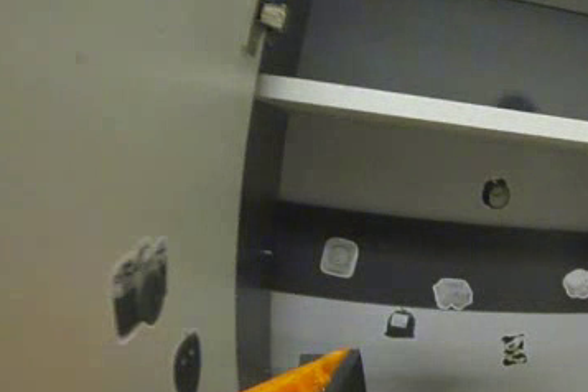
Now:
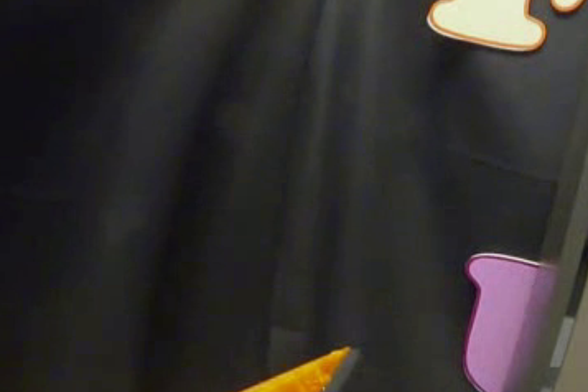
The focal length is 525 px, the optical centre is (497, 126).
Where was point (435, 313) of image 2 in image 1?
hidden
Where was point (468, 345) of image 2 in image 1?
hidden
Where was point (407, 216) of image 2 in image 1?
hidden
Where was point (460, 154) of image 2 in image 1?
hidden
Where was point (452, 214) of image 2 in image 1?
hidden
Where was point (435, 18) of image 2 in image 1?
out of view
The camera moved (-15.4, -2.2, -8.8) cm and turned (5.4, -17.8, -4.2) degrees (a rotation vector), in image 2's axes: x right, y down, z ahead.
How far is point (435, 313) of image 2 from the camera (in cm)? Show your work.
Match in image 1: hidden, so can't triangulate
Estimated depth ≈ 68.2 cm
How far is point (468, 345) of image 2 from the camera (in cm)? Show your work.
Match in image 1: hidden, so can't triangulate
Estimated depth ≈ 68.1 cm
